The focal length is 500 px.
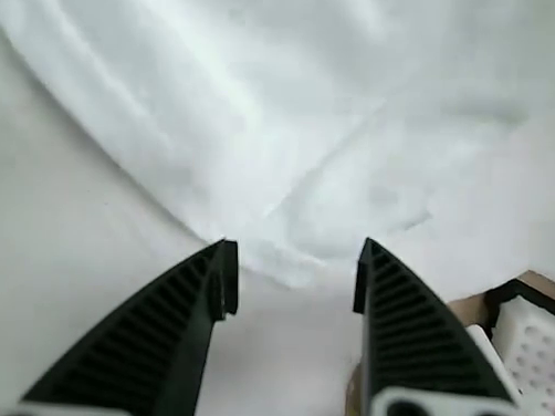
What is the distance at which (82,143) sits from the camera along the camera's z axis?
7.56 inches

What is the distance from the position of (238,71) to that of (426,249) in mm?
113

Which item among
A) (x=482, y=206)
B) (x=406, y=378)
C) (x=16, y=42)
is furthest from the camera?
(x=482, y=206)

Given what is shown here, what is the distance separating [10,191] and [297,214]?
11.8 cm

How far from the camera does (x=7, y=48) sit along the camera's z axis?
17.3cm

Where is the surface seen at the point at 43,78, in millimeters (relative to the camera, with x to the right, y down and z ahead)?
(-85, -47, 179)

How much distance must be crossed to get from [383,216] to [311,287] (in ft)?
0.154

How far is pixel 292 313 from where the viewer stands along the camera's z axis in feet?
0.779

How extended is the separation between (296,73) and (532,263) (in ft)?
0.453

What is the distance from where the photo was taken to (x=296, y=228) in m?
0.215

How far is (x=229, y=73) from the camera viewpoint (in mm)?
182

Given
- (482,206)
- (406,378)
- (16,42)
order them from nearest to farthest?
(406,378)
(16,42)
(482,206)

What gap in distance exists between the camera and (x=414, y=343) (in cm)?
9.4

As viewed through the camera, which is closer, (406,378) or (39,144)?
(406,378)

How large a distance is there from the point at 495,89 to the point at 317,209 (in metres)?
0.082

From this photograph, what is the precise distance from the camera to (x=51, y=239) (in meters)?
0.213

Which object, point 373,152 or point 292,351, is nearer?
point 373,152

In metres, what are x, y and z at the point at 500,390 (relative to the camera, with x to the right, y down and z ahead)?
(0.035, 0.029, 0.082)

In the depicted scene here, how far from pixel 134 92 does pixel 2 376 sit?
0.165 m

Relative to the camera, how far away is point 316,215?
213 mm

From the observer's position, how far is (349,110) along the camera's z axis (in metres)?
0.191

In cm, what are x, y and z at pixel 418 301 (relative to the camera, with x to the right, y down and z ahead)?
(2.9, 1.9, 10.6)

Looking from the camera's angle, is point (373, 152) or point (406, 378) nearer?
point (406, 378)
